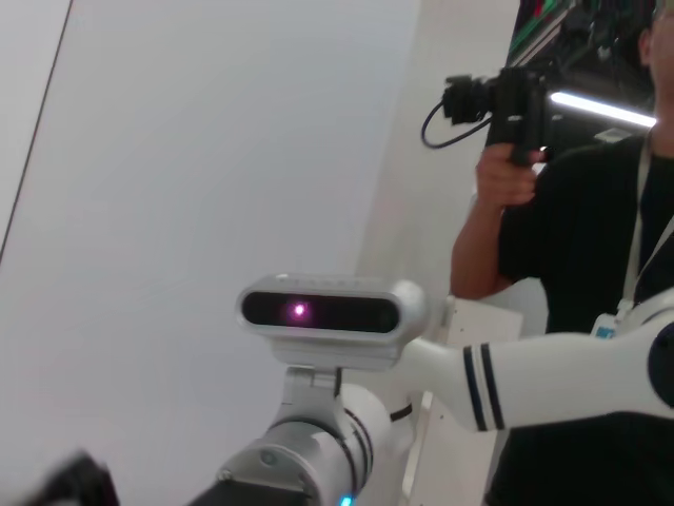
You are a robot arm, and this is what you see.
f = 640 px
What depth does the camera see the point at (435,414) at? Use a full sentence. Answer: The estimated depth of the point at (435,414) from the camera is 1.58 meters.
Need depth of the point at (638,444) from the camera. Use a full sentence. Answer: In camera coordinates, the point at (638,444) has a depth of 0.79 meters.
I'd like to know which is nearer the camera: the point at (68,296) or the point at (598,268). Use a full sentence. Answer: Between the point at (68,296) and the point at (598,268), the one more in the foreground is the point at (68,296).
distance camera the point at (342,120)
Use a full sentence. Answer: The point at (342,120) lies at roughly 0.73 meters from the camera.
For this image, determine the depth of the point at (141,144). Use a full sentence. Answer: Along the camera's viewing axis, the point at (141,144) is 0.70 meters out.
How far apart, point to point, are the point at (141,144) and the point at (189,187)? Use a full sentence. Answer: Going straight from the point at (141,144) to the point at (189,187) covers 0.07 meters.
how far away is the point at (189,187) from the camera in this shot
Use a full sentence. Answer: The camera is separated from the point at (189,187) by 0.71 meters.
The point at (68,296) and the point at (435,414): distance? Use a full sentence. Answer: The Euclidean distance from the point at (68,296) to the point at (435,414) measures 1.10 meters.
